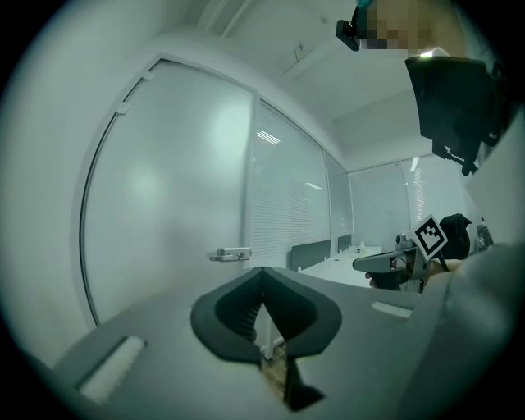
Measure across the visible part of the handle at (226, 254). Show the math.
Real size ~ 23.1 cm
Edges: (207, 255), (250, 253)
Size in the image = sqrt((250 - 207)**2 + (255 - 253)**2) = 43 px
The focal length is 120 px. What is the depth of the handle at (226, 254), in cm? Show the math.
Distance = focal length * real size / size in the image = 120 * 23.1 / 43 = 64.5 cm
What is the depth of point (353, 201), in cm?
218.8
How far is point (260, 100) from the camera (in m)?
0.955
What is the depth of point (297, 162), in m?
1.166
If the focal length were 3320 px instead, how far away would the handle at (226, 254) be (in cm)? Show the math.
Distance = focal length * real size / size in the image = 3320 * 23.1 / 43 = 1783.5 cm
